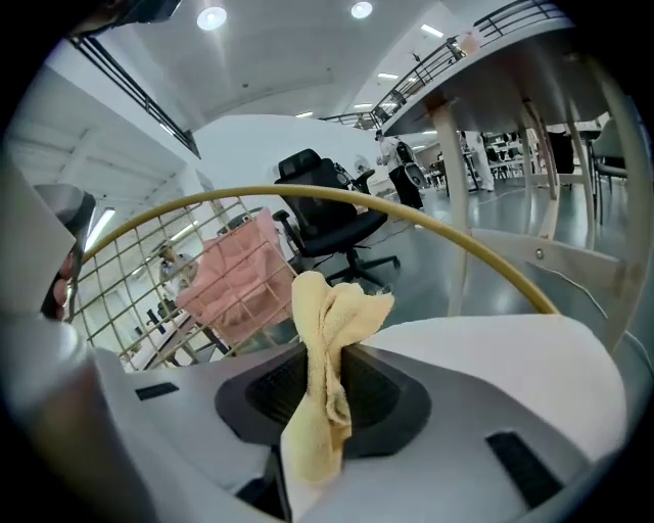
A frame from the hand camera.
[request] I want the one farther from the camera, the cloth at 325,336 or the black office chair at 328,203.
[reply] black office chair
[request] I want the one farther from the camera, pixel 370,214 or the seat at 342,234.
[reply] pixel 370,214
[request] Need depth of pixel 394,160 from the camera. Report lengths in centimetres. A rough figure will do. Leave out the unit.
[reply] 233
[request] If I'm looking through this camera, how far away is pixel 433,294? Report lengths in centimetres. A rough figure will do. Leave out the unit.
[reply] 76
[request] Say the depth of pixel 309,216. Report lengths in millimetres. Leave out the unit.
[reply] 1158
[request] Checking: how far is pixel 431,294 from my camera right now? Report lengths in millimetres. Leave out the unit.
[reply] 772
